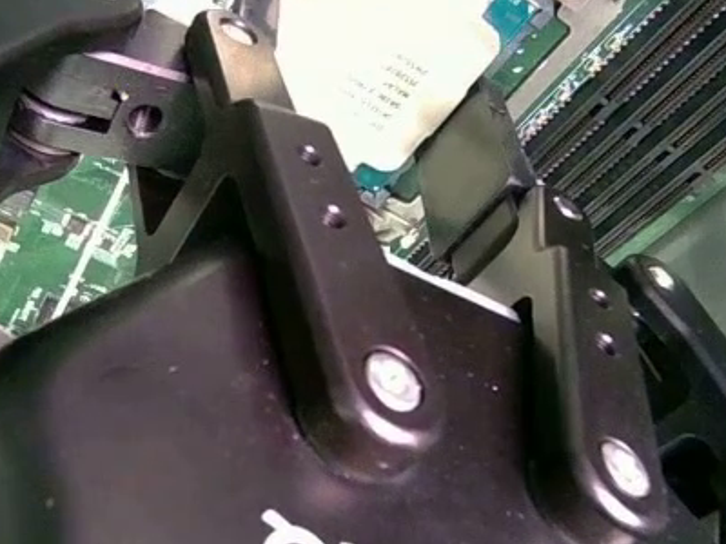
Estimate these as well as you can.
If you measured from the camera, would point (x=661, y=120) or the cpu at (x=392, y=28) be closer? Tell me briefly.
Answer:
The cpu at (x=392, y=28) is closer to the camera.
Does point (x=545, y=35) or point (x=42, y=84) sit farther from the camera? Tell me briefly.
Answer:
Point (x=545, y=35) sits farther back.
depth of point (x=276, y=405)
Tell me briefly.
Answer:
Approximately 6.2 cm.
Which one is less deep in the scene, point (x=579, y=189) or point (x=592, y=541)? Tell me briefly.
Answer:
Point (x=592, y=541) is nearer the lens.
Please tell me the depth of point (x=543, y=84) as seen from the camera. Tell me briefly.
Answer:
That's 15.3 cm.
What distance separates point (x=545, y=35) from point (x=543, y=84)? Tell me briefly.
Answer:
The distance is about 1.1 cm.
